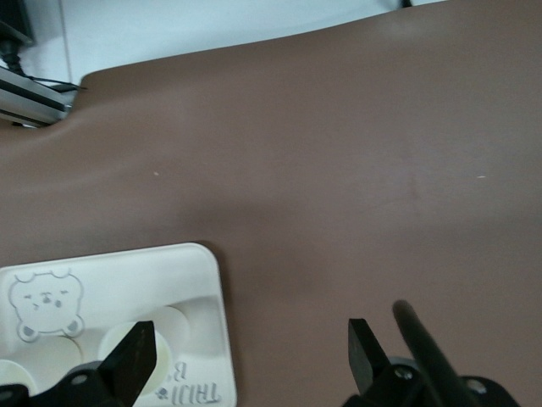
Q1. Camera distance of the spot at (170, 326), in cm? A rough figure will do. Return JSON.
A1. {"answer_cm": 40}

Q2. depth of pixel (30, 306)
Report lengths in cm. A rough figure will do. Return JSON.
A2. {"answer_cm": 42}

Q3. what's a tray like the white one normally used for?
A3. It's normally used for holding or carrying things like food and small items.

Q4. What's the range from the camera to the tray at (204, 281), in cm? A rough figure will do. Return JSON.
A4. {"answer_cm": 40}

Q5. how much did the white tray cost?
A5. Can't tell from a photo.

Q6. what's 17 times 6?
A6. 17 times 6 is 102.

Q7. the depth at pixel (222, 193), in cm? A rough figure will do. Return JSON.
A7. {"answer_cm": 40}

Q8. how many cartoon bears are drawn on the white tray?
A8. There is one cartoon bear on it.

